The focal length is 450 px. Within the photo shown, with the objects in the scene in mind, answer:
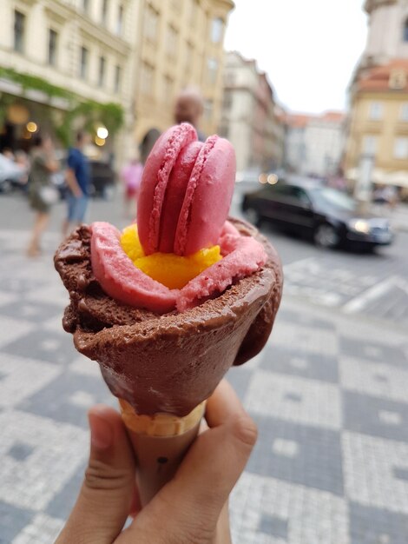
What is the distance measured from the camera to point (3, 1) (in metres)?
4.16

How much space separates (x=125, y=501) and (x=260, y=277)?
0.67m

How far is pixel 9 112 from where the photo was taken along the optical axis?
42.1ft

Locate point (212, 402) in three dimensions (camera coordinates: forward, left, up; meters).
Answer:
(1.29, -0.02, -0.38)

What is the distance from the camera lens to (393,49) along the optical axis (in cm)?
3925

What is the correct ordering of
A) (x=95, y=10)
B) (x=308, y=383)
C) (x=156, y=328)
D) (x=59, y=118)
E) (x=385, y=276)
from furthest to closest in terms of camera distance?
(x=59, y=118) > (x=385, y=276) > (x=95, y=10) > (x=308, y=383) > (x=156, y=328)

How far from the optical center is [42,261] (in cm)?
586

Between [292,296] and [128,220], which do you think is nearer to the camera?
[292,296]

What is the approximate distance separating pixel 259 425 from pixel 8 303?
9.08 ft

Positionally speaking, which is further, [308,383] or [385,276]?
[385,276]

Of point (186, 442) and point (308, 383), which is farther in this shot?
point (308, 383)

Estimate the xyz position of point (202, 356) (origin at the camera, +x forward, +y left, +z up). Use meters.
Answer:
(0.88, 0.00, -0.17)

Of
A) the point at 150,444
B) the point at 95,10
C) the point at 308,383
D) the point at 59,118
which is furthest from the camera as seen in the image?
the point at 59,118

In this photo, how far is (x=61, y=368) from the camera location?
3.18 metres

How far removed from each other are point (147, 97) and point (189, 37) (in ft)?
11.6

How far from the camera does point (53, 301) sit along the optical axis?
14.8ft

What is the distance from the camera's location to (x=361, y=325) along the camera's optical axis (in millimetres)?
4719

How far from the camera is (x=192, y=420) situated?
1161mm

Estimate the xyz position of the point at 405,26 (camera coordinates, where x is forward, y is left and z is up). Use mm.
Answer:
(38938, -17638, 21431)

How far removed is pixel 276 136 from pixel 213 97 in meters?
63.1

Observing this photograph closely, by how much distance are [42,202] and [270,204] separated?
5.66m

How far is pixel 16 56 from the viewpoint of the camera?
6547 millimetres

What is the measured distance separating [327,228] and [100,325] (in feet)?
28.3
